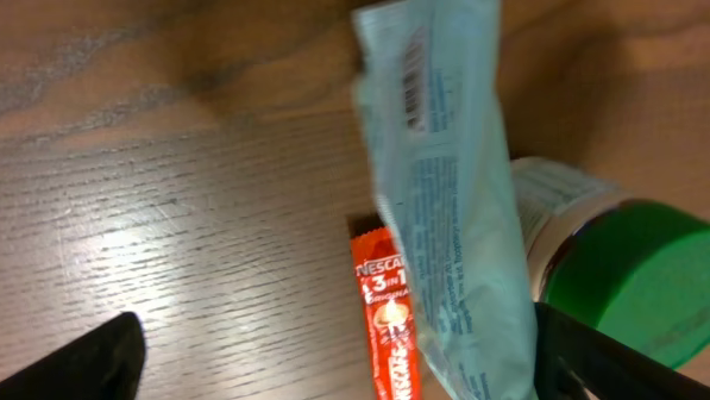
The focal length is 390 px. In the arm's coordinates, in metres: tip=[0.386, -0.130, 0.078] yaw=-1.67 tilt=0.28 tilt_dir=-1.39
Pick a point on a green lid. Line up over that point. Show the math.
Green lid: pixel (629, 277)
Going straight down, the gripper lands at: (275, 213)
Offset right in the picture ~ 0.104 m
Offset up in the picture ~ -0.001 m
Picture right, in the arm's axes = (cos(yaw), sin(yaw)) = (cos(-1.67), sin(-1.67)) = (-0.099, -0.995)
Picture up, in the arm's axes = (-sin(yaw), cos(yaw)) = (0.995, -0.099)
Move = offset right * picture right + offset up * picture up = 0.104 * (-0.099, -0.995) + (-0.001) * (0.995, -0.099) = (-0.011, -0.103) m
Goal = tip + move = (0.386, -0.130) + (-0.011, -0.103) = (0.375, -0.233) m
Distance to move = sqrt((-0.011)**2 + (-0.103)**2) = 0.104 m
Lined up to begin with (within 0.02 m)? 0.104 >= 0.02, so no
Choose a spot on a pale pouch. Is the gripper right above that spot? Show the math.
Pale pouch: pixel (428, 33)
Going straight down, the gripper lands at: (275, 213)
Offset right in the picture ~ 0.059 m
Offset up in the picture ~ 0.075 m
Picture right, in the arm's axes = (cos(yaw), sin(yaw)) = (cos(-1.67), sin(-1.67)) = (-0.099, -0.995)
Picture up, in the arm's axes = (-sin(yaw), cos(yaw)) = (0.995, -0.099)
Move = offset right * picture right + offset up * picture up = 0.059 * (-0.099, -0.995) + 0.075 * (0.995, -0.099) = (0.069, -0.066) m
Goal = tip + move = (0.386, -0.130) + (0.069, -0.066) = (0.455, -0.196) m
Distance to move = sqrt(0.069**2 + (-0.066)**2) = 0.095 m
Lined up (within 0.02 m)? 0.095 >= 0.02, so no
